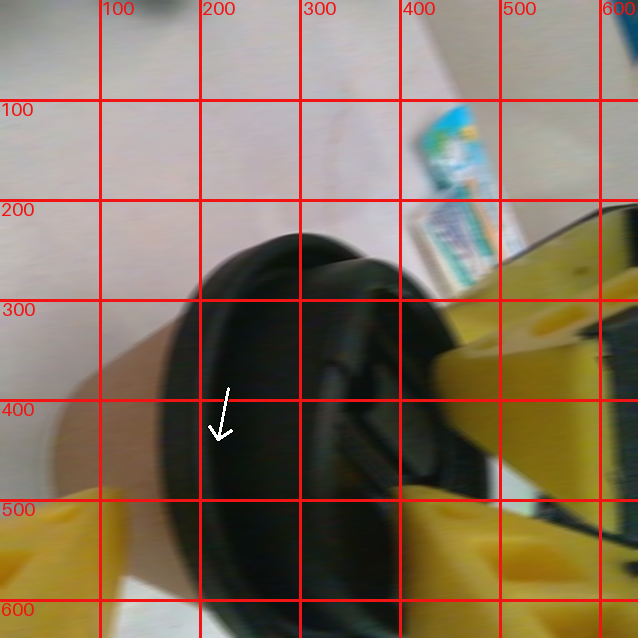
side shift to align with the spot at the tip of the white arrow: 6 mm to the left
